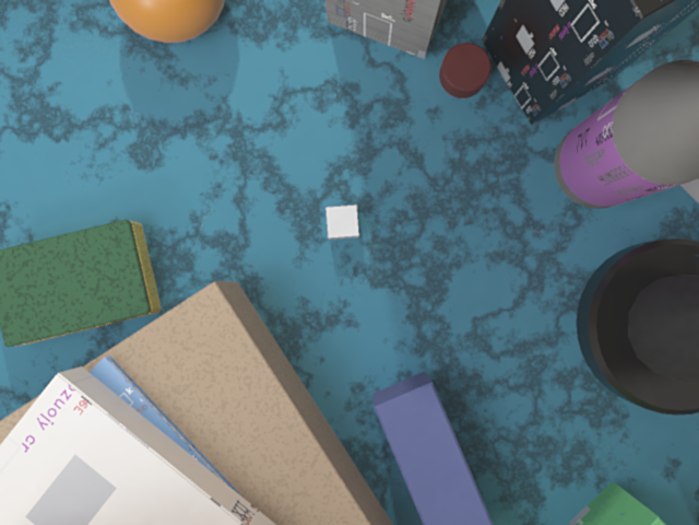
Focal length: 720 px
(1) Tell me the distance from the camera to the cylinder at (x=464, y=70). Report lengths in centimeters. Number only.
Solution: 48.9
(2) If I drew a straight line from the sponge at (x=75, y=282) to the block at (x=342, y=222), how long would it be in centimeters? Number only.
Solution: 18.1
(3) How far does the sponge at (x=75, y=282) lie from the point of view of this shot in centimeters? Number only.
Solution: 47.9
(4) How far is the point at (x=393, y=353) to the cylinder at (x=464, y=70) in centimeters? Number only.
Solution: 19.9
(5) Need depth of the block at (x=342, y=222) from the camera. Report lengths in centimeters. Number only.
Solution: 48.8
